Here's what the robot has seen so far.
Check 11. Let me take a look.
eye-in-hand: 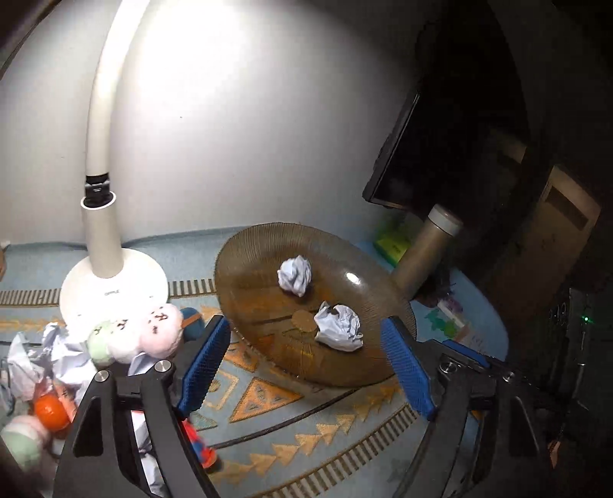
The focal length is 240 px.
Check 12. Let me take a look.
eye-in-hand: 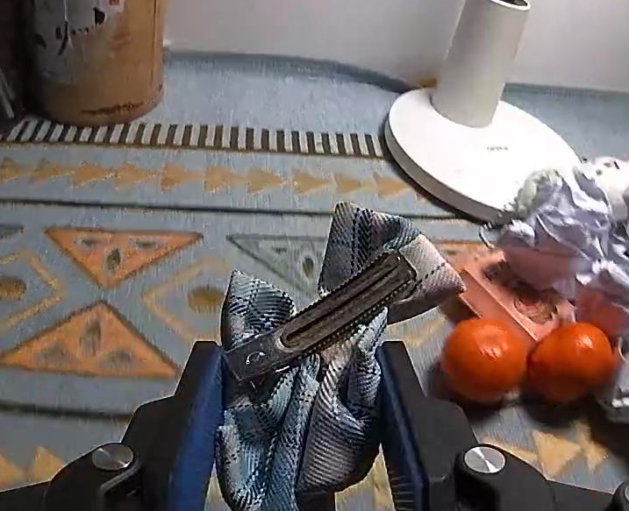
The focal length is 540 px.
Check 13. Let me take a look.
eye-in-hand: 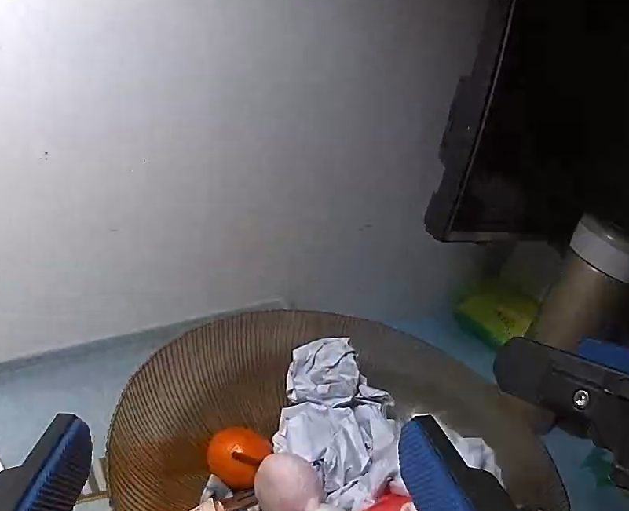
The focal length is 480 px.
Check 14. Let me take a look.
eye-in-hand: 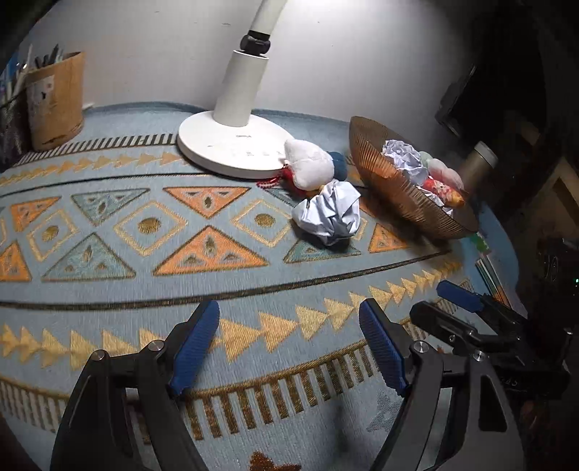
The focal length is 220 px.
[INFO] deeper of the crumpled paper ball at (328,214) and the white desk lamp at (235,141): white desk lamp
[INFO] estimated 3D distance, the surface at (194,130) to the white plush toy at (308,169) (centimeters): 14.3
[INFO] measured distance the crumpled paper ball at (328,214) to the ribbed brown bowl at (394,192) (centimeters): 10.6
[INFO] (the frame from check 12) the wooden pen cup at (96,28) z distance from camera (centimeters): 28.6
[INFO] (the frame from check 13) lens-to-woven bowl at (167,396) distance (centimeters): 26.8
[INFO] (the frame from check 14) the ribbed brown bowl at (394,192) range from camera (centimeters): 23.1
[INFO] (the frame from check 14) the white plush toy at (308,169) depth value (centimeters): 21.5
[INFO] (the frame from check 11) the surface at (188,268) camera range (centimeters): 31.9
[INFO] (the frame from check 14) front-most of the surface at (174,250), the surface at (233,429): surface at (233,429)
